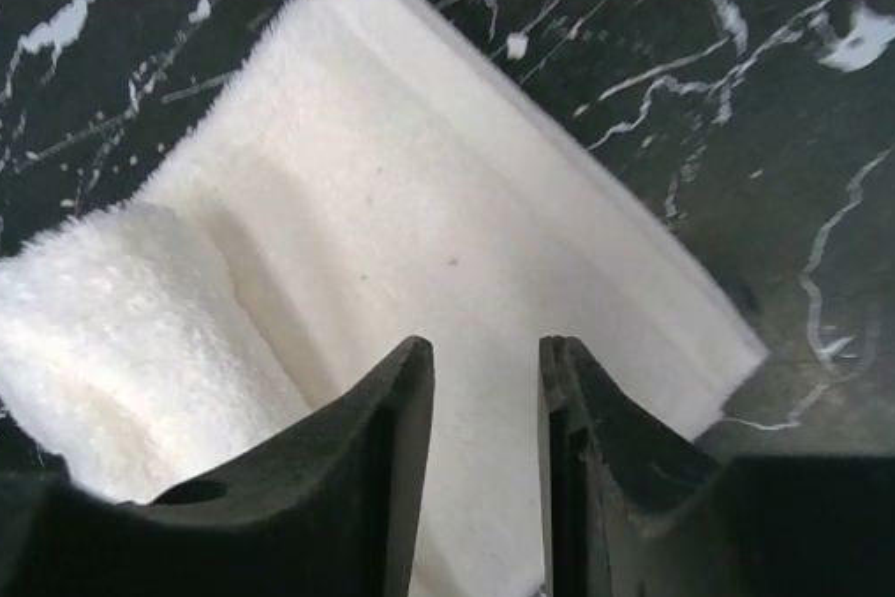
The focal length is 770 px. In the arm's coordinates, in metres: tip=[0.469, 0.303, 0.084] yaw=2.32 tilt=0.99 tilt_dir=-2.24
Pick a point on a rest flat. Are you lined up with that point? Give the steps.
Rest flat: at (465, 185)
Spot straight below the gripper: (544, 345)
Error right in the image ≈ -0.020 m
Error up in the image ≈ 0.043 m
Image right, in the arm's axes = (cos(yaw), sin(yaw)) = (cos(2.32), sin(2.32)) = (-0.681, 0.732)
Image up, in the arm's axes = (-sin(yaw), cos(yaw)) = (-0.732, -0.681)
Move = error right * image right + error up * image up = -0.020 * (-0.681, 0.732) + 0.043 * (-0.732, -0.681) = (-0.018, -0.044) m
New position = tip + move = (0.469, 0.303) + (-0.018, -0.044) = (0.451, 0.259) m
Distance to move = sqrt((-0.018)^2 + (-0.044)^2) = 0.048 m
Lined up (within 0.02 m)? 0.048 >= 0.02, so no
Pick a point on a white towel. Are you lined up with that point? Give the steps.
White towel: at (103, 328)
Spot straight below the gripper: (544, 345)
Error right in the image ≈ -0.089 m
Error up in the image ≈ 0.005 m
Image right, in the arm's axes = (cos(yaw), sin(yaw)) = (cos(2.32), sin(2.32)) = (-0.681, 0.732)
Image up, in the arm's axes = (-sin(yaw), cos(yaw)) = (-0.732, -0.681)
Move = error right * image right + error up * image up = -0.089 * (-0.681, 0.732) + 0.005 * (-0.732, -0.681) = (0.057, -0.069) m
New position = tip + move = (0.469, 0.303) + (0.057, -0.069) = (0.526, 0.234) m
Distance to move = sqrt(0.057^2 + (-0.069)^2) = 0.089 m
Lined up (within 0.02 m)? 0.089 >= 0.02, so no
